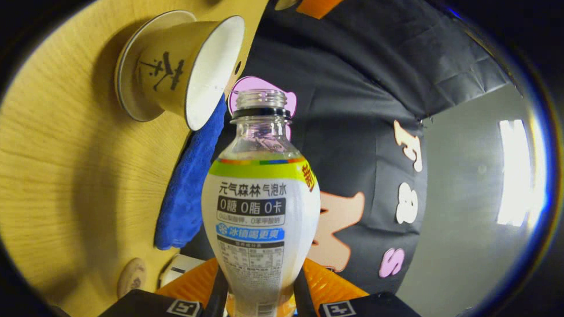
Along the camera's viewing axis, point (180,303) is 0.049m out.
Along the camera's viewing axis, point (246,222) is 0.068m out.
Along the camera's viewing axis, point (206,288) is 0.073m out.
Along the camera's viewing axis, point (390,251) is 0.749m out.
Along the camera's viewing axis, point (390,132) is 0.987m out.
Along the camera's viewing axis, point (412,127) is 1.156m out.
